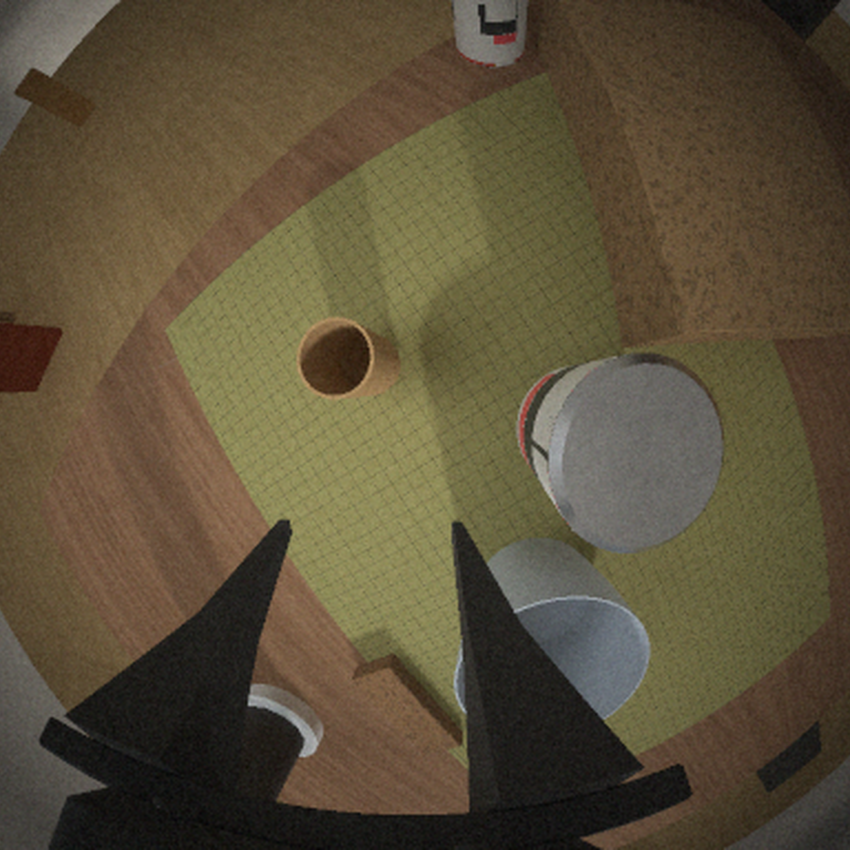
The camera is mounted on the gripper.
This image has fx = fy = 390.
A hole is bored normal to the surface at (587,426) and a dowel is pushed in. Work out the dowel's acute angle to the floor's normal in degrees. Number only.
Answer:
0
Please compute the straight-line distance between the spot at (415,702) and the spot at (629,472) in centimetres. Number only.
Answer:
24.0
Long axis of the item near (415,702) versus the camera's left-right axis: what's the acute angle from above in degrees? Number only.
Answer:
57
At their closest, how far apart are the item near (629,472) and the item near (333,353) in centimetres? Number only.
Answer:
7.6
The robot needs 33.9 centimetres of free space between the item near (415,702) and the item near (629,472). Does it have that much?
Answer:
no
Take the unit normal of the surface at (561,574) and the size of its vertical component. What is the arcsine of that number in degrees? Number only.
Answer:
4
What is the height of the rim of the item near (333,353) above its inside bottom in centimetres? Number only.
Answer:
6.0
